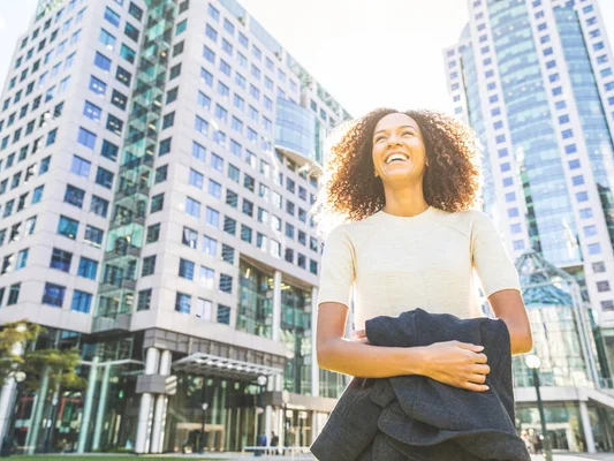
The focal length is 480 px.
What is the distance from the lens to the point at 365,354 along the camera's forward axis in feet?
5.99

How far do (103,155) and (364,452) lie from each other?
44637 mm

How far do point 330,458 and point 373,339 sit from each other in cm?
46

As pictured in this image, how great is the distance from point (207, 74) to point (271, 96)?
10432mm

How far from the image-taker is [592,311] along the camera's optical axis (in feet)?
200

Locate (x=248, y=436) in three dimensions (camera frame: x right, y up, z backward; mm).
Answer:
(-5125, -17945, -41881)

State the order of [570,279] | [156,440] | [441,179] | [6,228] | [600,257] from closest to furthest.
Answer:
[441,179] < [156,440] < [6,228] < [570,279] < [600,257]

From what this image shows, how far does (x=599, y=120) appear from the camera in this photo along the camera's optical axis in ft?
253

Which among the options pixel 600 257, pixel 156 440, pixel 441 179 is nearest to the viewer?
pixel 441 179

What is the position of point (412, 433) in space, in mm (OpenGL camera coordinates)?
(351, -672, -1586)

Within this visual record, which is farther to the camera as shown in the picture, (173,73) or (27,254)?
(173,73)

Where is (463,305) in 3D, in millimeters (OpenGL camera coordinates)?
(702, -338, -2150)

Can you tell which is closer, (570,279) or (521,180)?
(570,279)

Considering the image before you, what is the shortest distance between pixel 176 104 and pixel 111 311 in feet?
60.7

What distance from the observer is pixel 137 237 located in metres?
38.6

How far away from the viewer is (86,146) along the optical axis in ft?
133

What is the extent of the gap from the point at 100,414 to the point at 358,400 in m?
38.0

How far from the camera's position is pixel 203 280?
126 ft

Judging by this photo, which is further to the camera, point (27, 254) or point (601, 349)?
point (601, 349)

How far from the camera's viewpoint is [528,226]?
75.1m

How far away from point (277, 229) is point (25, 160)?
76.8 ft

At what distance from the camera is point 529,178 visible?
76955 mm

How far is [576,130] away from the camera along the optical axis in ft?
248
